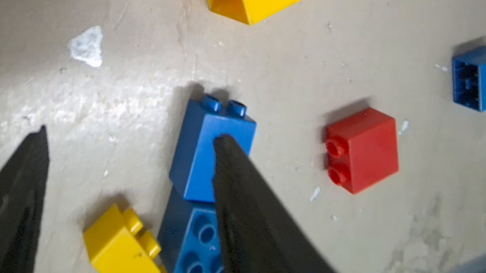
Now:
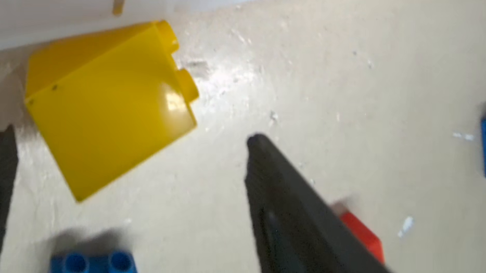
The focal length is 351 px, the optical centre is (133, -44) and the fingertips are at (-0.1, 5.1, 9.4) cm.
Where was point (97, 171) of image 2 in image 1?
[262, 8]
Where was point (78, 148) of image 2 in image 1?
out of view
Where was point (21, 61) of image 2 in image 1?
out of view
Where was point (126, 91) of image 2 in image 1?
out of view
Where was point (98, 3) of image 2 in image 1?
out of view
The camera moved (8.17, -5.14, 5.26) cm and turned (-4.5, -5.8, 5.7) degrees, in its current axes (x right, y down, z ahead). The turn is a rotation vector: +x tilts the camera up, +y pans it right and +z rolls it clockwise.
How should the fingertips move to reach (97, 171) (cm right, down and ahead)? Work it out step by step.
In image 1: (262, 8)
Lens distortion: small
Corrected for the turn = (262, 8) rotated by (4.5, 5.8, -5.7) degrees = (306, -34)
Shift in x = 306 − 97 = 209 px
Pixels from centre = 306 − 133 = 173 px
Depth = (focal length × move right − pixels from centre × move ahead) / shift = (351 × 8.17 − 173 × 5.26) / 209 = (2867.67 − 909.98) / 209 = 1957.69 / 209 = 9.4 cm
Right of the camera ≈ -1.0 cm
Down from the camera ≈ 5.4 cm
Offset = (right, down, depth) − fingertips = (-1.0, 5.4, 9.4) − (-0.1, 5.1, 9.4) = (-0.9, 0.3, 0.0) cm
Is that point where the fingertips would close? yes
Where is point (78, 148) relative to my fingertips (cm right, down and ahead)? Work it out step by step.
In image 1: out of view, so can't triangulate
Depth ≈ 9.2 cm
Right of the camera ≈ -1.5 cm
Down from the camera ≈ 4.7 cm
Offset = (right, down, depth) − fingertips = (-1.5, 4.7, 9.2) − (-0.1, 5.1, 9.4) = (-1.4, -0.4, -0.2) cm
Is that point where the fingertips would close? yes
